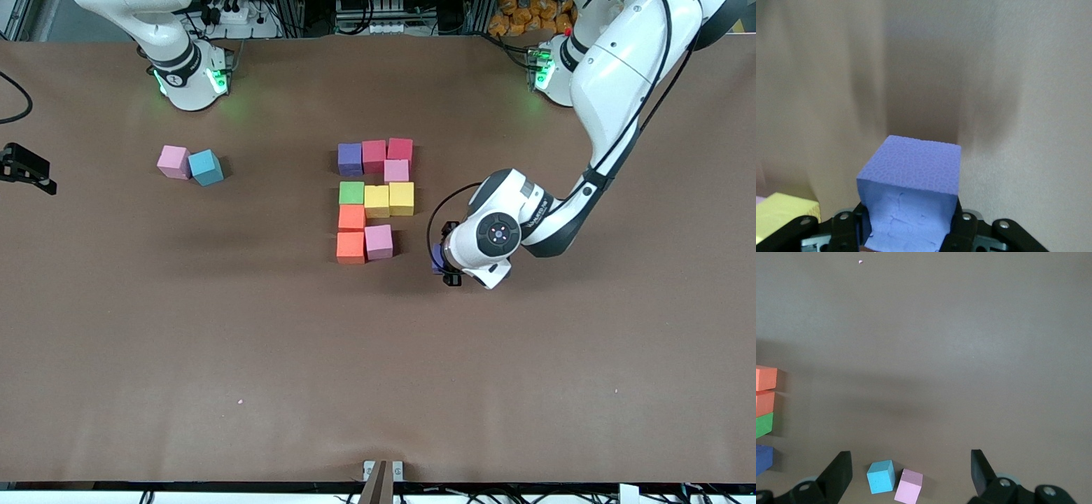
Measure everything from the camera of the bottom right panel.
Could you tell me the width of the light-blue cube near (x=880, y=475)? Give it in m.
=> Something like 0.075 meters.
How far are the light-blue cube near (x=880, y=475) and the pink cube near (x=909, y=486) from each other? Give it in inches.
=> Somewhere around 3.2 inches.
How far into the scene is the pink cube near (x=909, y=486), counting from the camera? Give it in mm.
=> I'd say 544 millimeters.
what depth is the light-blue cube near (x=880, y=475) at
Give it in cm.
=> 54.5 centimeters.
